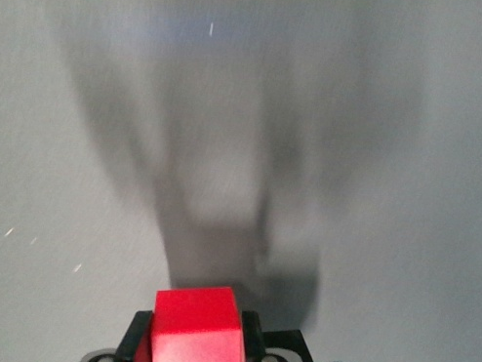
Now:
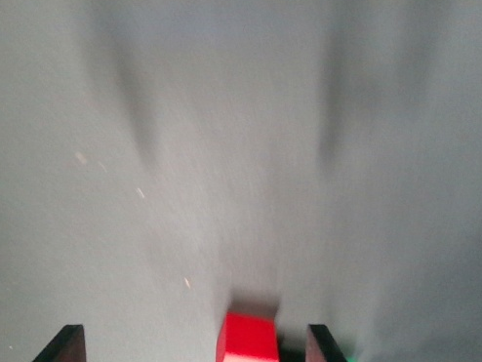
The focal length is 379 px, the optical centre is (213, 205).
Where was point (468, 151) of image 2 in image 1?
[436, 207]
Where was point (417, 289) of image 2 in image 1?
[399, 360]
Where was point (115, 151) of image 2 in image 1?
[46, 219]
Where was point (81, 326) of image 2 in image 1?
on the gripper
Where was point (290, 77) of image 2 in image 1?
[229, 134]
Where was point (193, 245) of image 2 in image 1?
hidden
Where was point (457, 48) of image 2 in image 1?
[407, 98]
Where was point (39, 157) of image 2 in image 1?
out of view
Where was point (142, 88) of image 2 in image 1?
[70, 151]
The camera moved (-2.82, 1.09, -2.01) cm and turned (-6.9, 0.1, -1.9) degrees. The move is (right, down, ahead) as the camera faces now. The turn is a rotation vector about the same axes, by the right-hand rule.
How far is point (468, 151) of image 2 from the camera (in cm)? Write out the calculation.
In image 1: (436, 207)
Lens distortion: small
Without the rotation = (436, 207) rotated by (6.9, -0.1, 1.9) degrees = (437, 169)
Shift in x = 437 - 468 = -31 px
Pixels from centre = 437 - 213 = 224 px
Depth = (focal length * move right - pixels from centre * move ahead) / shift = (379 * (-2.82) - 224 * (-2.01)) / (-31) = (-1068.78 - (-450.24)) / (-31) = -618.54 / (-31) = 20.0 cm
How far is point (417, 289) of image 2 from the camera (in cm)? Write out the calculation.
In image 1: (399, 360)
Lens distortion: small
Without the rotation = (399, 360) rotated by (6.9, -0.1, 1.9) degrees = (386, 315)
Shift in x = 386 - 417 = -31 px
Pixels from centre = 386 - 213 = 173 px
Depth = (focal length * move right - pixels from centre * move ahead) / shift = (379 * (-2.82) - 173 * (-2.01)) / (-31) = (-1068.78 - (-347.73)) / (-31) = -721.05 / (-31) = 23.3 cm
